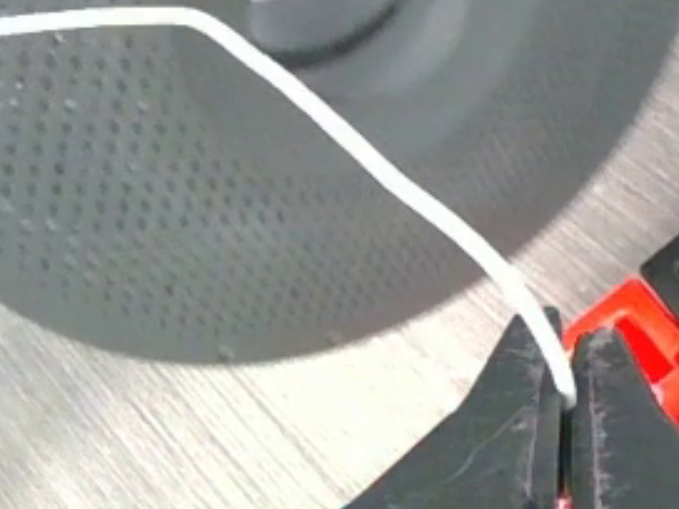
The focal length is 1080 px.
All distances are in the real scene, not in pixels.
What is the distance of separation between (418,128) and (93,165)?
0.075 metres

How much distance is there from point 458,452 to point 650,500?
0.067 ft

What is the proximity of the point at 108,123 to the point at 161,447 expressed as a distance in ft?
1.056

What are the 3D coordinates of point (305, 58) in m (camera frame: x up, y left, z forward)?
(0.047, 0.007, 0.267)

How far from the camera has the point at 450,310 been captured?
0.465m

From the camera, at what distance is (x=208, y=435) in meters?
0.511

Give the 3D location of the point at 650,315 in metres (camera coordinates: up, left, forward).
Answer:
(-0.020, -0.100, 0.337)

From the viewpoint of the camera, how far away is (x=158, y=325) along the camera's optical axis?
253 mm

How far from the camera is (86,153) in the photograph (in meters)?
0.224

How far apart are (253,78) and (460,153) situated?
0.194 feet

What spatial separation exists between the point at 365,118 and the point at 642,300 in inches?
5.15

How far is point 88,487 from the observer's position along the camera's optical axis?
1.760 feet

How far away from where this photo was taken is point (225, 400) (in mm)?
512

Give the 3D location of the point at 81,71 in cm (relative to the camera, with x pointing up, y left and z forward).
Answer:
(3.4, 4.6, 21.5)

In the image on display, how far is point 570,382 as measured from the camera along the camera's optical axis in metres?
0.115

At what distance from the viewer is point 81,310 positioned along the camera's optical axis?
24.2 cm

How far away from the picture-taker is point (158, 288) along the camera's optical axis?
0.247 m
